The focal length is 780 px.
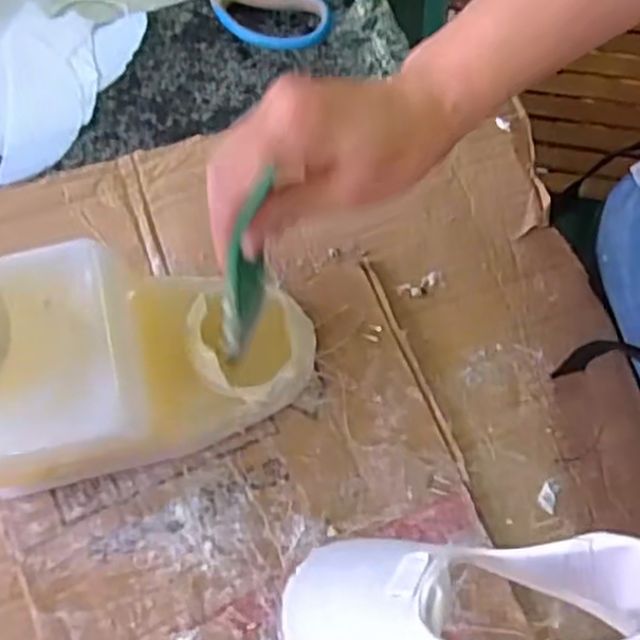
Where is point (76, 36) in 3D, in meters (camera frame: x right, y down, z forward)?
(-0.166, -0.198, 0.559)

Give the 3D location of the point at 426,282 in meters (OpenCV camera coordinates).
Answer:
(0.074, -0.025, 0.518)

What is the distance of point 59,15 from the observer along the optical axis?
570mm

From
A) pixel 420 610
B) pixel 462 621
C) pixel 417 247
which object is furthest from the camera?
pixel 417 247

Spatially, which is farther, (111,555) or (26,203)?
(26,203)

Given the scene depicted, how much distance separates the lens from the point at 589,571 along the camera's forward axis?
34.0cm

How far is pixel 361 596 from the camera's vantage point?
0.33 m

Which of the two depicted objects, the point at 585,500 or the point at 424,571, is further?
the point at 585,500

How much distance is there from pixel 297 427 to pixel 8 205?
0.797ft

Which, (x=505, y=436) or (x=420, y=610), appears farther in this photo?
(x=505, y=436)

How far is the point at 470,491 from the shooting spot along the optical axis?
1.597ft

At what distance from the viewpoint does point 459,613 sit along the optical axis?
465mm

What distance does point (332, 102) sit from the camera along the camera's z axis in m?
0.36

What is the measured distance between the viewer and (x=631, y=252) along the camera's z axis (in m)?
0.47

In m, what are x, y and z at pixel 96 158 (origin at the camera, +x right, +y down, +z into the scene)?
(-0.150, -0.112, 0.553)

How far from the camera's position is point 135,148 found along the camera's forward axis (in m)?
0.55

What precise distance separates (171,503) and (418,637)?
222 mm

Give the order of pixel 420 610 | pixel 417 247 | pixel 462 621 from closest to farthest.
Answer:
pixel 420 610 < pixel 462 621 < pixel 417 247

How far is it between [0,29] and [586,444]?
493 mm

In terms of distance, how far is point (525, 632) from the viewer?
463 mm

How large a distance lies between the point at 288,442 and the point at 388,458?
0.06 meters

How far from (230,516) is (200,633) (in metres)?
0.07

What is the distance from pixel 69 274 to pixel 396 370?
0.20 meters
